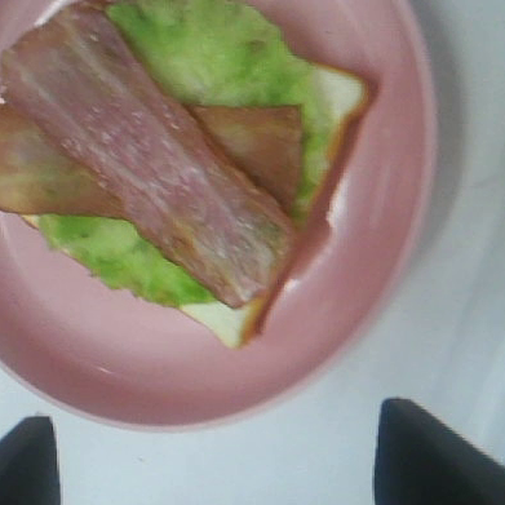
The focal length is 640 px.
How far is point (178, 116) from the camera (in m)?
0.230
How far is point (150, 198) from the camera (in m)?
0.238
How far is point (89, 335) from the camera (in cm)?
28.6
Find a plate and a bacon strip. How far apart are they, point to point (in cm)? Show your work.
Plate: at (119, 358), depth ~ 28.1 cm
Bacon strip: at (72, 76), depth ~ 23.9 cm
Offset in the image plane ~ 10.9 cm
Depth offset = 28.1 - 23.9 = 4.2 cm
Straight-line distance = sqrt(offset in the image plane**2 + depth offset**2) = sqrt(10.9**2 + 4.2**2) = 11.7 cm
